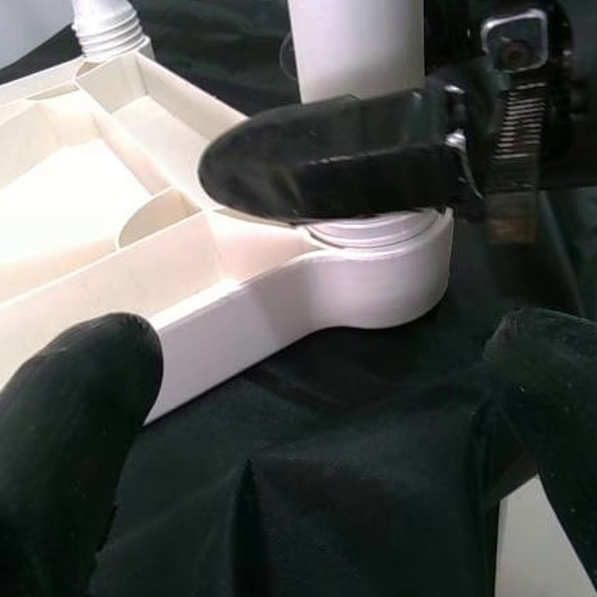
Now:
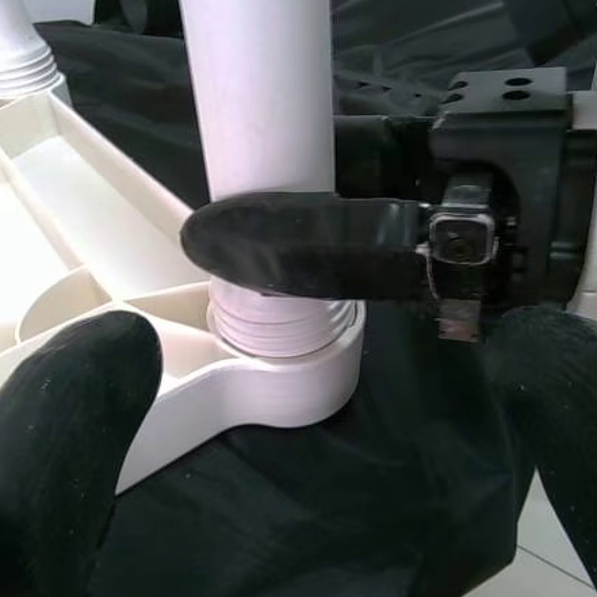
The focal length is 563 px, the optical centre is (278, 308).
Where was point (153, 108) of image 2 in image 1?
[232, 60]
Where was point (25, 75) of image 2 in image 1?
[113, 37]
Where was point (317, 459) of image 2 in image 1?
[404, 353]
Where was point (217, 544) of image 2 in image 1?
[307, 428]
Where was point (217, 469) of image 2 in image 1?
[305, 365]
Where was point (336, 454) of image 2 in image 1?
[423, 348]
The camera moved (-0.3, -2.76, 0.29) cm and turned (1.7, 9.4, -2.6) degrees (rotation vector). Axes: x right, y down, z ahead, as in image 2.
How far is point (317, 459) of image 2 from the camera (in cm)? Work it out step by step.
In image 1: (404, 353)
Lens distortion: small
Without the rotation = (404, 353) rotated by (-1.7, -9.4, 2.6) degrees = (307, 372)
Shift in y = 372 − 459 = -87 px
Pixels from centre = 372 − 308 = 64 px
Depth = (focal length × move down − pixels from centre × move ahead) / shift = (563 × (-2.76) − 64 × 0.29) / (-87) = (-1553.88 − 18.56) / (-87) = -1572.44 / (-87) = 18.1 cm
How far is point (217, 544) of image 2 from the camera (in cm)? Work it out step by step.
In image 1: (307, 428)
Lens distortion: small
Without the rotation = (307, 428) rotated by (-1.7, -9.4, 2.6) degrees = (208, 445)
Shift in y = 445 − 544 = -99 px
Pixels from centre = 445 − 308 = 137 px
Depth = (focal length × move down − pixels from centre × move ahead) / shift = (563 × (-2.76) − 137 × 0.29) / (-99) = (-1553.88 − 39.73) / (-99) = -1593.61 / (-99) = 16.1 cm
